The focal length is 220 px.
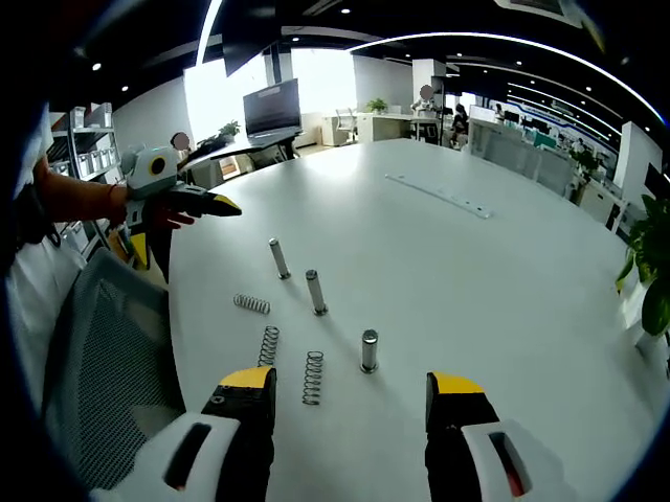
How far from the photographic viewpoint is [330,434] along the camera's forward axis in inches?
5.86

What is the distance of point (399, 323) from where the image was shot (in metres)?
0.230

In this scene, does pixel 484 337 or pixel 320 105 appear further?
pixel 320 105

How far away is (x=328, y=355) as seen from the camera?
209mm

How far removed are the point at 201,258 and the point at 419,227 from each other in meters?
0.397

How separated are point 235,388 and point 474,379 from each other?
0.205m

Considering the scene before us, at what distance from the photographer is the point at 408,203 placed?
43.8cm

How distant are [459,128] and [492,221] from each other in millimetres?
4164

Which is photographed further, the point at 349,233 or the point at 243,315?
the point at 349,233

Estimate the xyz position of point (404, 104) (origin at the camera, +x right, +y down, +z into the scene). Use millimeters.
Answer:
(1560, -4280, 4477)

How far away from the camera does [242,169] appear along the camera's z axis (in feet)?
10.139

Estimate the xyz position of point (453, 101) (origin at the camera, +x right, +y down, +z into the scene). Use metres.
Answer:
(2.430, -3.707, 3.468)

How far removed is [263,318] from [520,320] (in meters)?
0.320

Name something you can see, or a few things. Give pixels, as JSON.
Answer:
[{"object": "grey mesh chair", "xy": [99, 335]}]

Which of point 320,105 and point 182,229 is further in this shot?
point 320,105

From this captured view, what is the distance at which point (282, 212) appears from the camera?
0.442m

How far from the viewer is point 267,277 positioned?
0.979 feet

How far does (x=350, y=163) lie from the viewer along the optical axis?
26.77 inches
